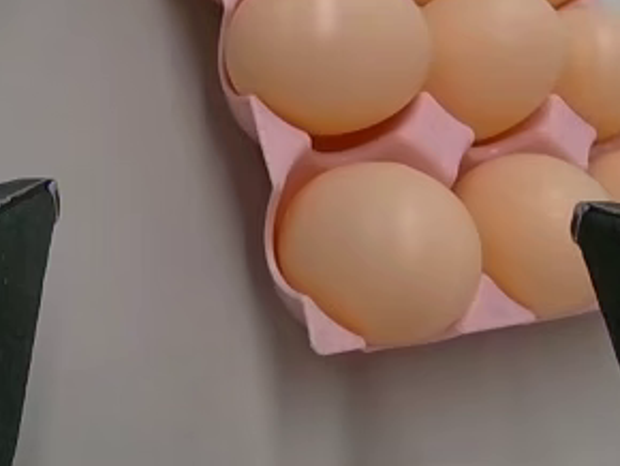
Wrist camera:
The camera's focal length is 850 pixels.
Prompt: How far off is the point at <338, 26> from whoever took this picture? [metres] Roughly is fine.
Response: About 0.18 metres from the camera.

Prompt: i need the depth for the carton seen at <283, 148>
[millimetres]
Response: It's 180 millimetres away.

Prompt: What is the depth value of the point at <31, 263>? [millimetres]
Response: It's about 93 millimetres away.

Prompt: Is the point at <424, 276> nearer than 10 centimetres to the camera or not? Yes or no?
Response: no

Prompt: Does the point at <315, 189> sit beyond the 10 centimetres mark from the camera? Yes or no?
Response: yes

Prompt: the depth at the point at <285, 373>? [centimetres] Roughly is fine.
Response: Depth: 19 centimetres.

